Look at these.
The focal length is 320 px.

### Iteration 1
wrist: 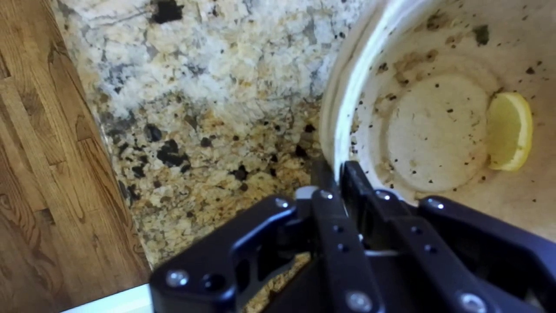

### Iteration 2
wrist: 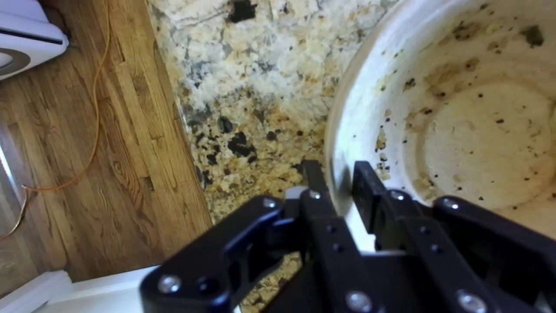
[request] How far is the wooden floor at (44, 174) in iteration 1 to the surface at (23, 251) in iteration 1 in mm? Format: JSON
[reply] {"answer_mm": 299}
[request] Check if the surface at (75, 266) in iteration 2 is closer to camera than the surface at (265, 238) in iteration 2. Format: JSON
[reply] {"answer": false}
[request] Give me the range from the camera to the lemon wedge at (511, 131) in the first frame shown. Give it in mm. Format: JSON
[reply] {"answer_mm": 209}
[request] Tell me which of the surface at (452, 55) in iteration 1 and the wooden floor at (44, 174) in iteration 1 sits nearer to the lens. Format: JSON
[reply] {"answer": "surface at (452, 55) in iteration 1"}
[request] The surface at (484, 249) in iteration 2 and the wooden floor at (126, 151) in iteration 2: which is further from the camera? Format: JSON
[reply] {"answer": "wooden floor at (126, 151) in iteration 2"}
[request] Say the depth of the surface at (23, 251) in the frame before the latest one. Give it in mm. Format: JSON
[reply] {"answer_mm": 1146}
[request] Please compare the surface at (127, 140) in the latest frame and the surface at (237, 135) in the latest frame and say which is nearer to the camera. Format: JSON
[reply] {"answer": "surface at (237, 135) in the latest frame"}
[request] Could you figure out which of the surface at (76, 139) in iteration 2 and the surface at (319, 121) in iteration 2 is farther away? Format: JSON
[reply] {"answer": "surface at (76, 139) in iteration 2"}
